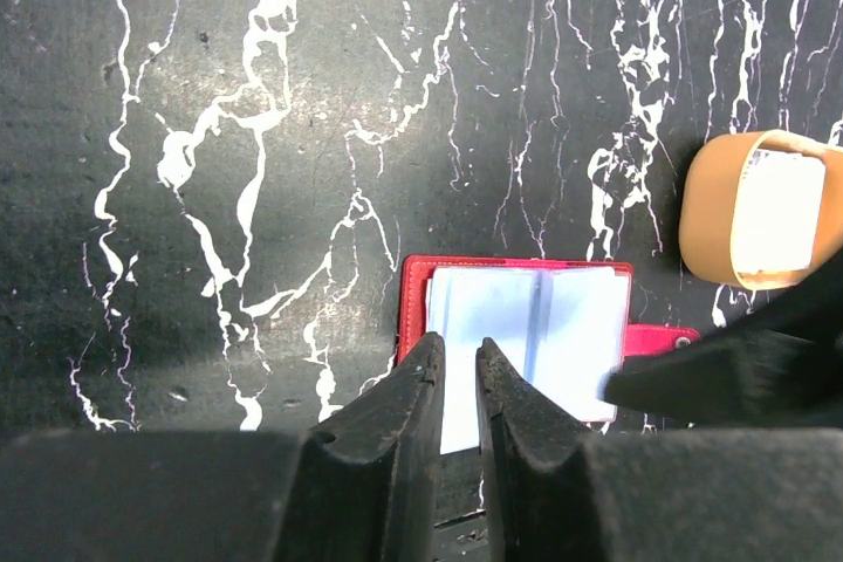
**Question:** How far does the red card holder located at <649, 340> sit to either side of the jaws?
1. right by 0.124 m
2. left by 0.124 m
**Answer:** 1

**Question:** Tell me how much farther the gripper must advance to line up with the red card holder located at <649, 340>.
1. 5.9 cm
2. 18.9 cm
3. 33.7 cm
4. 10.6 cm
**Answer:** 4

